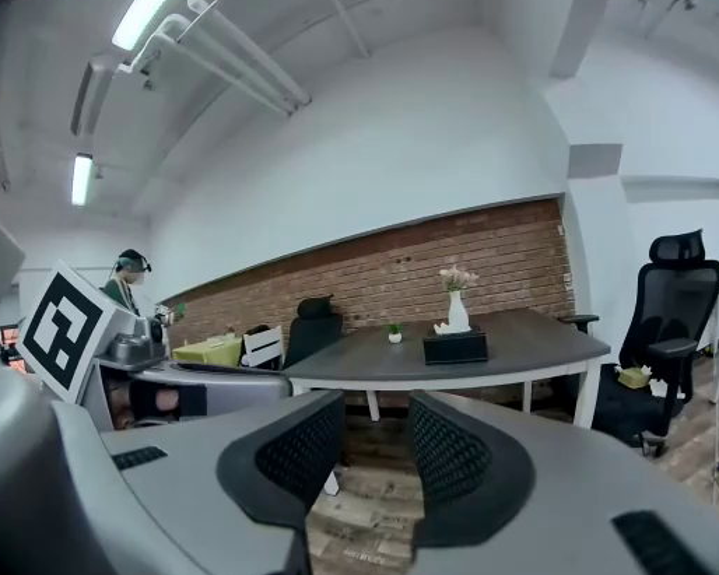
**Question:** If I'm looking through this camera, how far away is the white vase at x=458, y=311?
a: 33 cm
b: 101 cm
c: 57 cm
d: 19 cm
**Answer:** b: 101 cm

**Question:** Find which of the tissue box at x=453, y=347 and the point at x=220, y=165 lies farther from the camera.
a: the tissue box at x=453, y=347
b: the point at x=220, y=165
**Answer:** b: the point at x=220, y=165

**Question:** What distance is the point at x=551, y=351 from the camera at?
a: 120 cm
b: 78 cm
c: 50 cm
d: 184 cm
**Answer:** c: 50 cm

